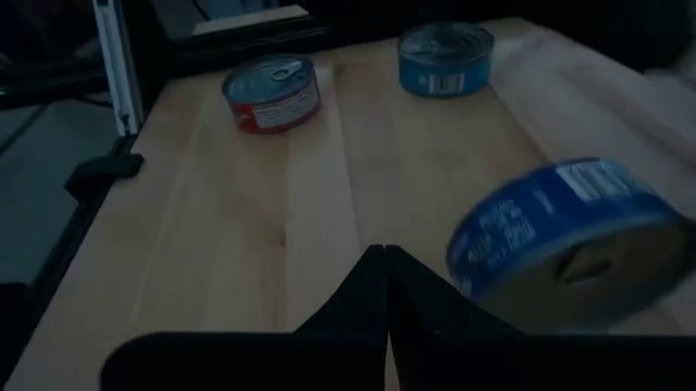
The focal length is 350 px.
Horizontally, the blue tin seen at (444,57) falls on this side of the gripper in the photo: right
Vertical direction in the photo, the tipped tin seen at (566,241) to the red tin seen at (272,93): up.
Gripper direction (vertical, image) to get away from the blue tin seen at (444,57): down.
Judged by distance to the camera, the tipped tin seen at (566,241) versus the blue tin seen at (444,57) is closer.
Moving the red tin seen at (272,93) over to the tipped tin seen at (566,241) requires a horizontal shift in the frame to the right.
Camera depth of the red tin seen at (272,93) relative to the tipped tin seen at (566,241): farther.
